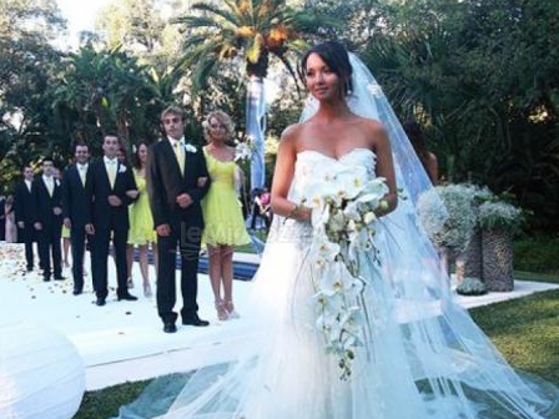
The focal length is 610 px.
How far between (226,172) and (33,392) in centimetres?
347

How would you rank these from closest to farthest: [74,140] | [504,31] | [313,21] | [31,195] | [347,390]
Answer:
1. [347,390]
2. [31,195]
3. [504,31]
4. [313,21]
5. [74,140]

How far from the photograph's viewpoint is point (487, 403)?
3.56m

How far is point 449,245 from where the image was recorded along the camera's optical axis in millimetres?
7601

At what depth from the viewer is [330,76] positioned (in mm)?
2924

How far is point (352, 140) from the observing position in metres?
2.95

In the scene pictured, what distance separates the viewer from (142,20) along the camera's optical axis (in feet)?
126

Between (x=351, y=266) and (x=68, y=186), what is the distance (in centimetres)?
625

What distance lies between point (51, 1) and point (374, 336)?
36846 mm

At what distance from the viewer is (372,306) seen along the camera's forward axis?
2.77 meters

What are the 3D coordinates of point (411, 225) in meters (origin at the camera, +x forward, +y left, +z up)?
(3.42, -0.73, -0.09)

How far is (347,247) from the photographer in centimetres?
267

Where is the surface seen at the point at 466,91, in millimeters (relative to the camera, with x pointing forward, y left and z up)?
(14356, -4251, 2681)

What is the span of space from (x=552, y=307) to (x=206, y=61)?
22.0 m

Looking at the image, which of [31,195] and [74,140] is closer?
[31,195]

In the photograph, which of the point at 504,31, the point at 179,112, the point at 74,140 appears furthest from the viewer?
the point at 74,140

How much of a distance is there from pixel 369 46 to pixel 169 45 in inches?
801

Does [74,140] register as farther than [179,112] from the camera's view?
Yes

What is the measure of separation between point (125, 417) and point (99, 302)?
13.6ft

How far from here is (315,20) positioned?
84.4 feet

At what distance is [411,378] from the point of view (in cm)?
279

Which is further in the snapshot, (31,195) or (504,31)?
(504,31)

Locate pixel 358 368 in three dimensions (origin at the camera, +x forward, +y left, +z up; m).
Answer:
(2.66, -0.35, -0.70)
